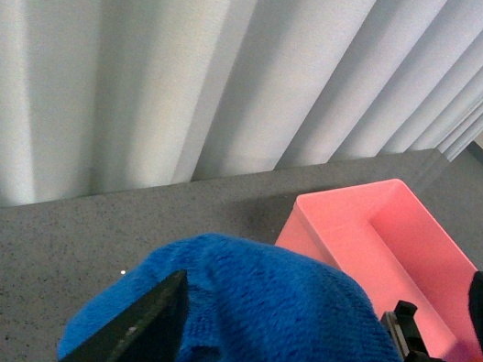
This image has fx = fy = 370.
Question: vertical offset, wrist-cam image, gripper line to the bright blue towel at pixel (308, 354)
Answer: 1.3 centimeters down

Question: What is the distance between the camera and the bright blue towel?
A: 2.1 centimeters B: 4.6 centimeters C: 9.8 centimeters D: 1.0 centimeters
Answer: C

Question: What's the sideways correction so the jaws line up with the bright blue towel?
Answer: 0.5 centimeters left

